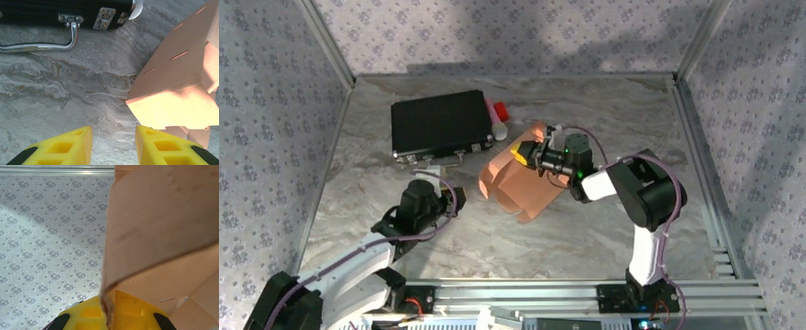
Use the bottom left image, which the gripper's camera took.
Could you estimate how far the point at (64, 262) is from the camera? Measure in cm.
68.2 cm.
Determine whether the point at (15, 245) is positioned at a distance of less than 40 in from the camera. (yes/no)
Yes.
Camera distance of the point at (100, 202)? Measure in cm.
69.1 cm.
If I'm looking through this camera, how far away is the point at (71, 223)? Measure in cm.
68.2 cm.
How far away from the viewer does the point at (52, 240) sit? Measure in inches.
26.6 in.
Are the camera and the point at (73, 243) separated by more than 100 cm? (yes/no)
No.
